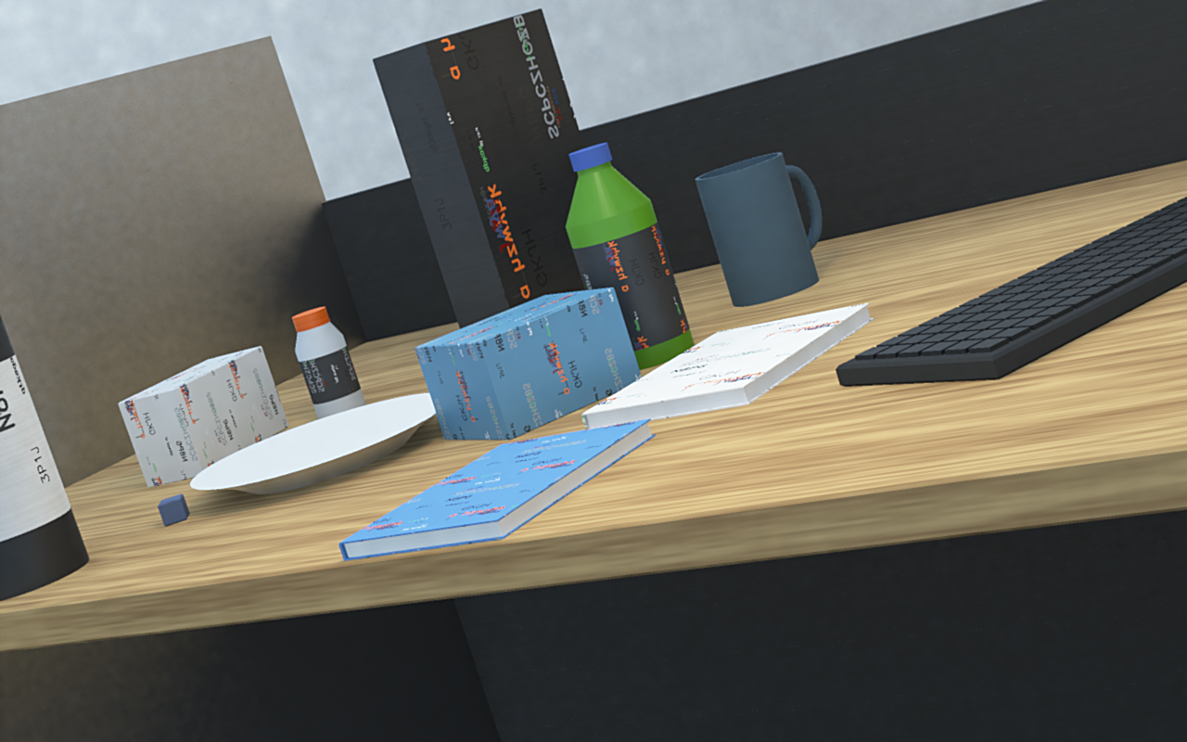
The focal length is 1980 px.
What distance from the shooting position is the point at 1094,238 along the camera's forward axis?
4.684 ft

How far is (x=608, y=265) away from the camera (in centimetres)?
146.1

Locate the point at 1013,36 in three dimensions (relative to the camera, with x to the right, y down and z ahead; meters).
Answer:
(0.359, -0.286, 1.692)

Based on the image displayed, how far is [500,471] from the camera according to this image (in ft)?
3.99

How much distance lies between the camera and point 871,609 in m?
1.94

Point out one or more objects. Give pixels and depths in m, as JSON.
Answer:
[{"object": "bottle", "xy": [626, 257], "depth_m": 1.458}, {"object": "box", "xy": [490, 159], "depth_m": 1.649}]

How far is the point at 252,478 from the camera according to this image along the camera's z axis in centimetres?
150.3

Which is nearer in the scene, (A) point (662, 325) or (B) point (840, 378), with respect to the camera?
(B) point (840, 378)

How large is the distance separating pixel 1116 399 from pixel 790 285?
2.054 feet

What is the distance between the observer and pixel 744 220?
62.50 inches

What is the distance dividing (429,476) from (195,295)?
710mm

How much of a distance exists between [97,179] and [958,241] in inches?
32.27

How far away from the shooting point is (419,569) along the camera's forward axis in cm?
112.7

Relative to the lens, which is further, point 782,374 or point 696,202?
point 696,202

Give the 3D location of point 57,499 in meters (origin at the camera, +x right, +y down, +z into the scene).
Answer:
(-0.375, 0.090, 1.385)

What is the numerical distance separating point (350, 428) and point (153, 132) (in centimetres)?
53.9

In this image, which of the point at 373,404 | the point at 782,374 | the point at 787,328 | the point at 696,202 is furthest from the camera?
the point at 696,202

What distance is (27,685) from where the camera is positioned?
172.4 centimetres
